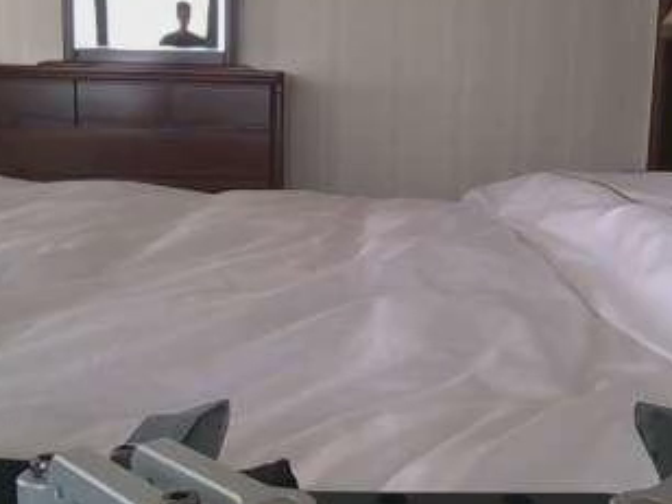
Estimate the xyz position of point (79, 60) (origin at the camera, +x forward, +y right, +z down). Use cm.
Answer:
(357.5, -105.4, -79.5)

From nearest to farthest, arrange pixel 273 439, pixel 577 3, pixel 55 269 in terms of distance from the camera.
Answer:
pixel 273 439
pixel 55 269
pixel 577 3

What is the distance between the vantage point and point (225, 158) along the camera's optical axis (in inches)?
126.09

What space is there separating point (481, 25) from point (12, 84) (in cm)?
187.8

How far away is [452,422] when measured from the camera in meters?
0.551

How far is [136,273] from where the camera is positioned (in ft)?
3.084

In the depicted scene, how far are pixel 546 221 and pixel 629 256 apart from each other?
320 mm

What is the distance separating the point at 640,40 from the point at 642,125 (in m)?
0.368

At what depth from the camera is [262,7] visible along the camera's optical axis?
141.02 inches

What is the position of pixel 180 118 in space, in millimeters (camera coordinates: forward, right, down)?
(3175, -570, -491)

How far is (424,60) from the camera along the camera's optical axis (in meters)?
3.618

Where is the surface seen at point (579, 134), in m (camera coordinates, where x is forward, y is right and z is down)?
(3.669, 1.067, -0.516)

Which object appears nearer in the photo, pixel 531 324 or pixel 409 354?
pixel 409 354

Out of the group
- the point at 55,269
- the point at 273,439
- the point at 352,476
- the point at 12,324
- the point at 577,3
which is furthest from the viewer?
the point at 577,3

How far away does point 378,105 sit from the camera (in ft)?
12.003

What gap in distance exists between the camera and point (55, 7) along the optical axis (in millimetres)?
3584

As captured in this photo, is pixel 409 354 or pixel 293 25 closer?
pixel 409 354

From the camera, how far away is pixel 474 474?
45.9cm

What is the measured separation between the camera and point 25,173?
322.8 centimetres

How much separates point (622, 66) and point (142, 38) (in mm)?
2046

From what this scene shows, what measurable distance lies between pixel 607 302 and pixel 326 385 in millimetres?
391

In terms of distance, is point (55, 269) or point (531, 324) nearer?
point (531, 324)

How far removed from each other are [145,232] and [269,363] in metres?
0.563
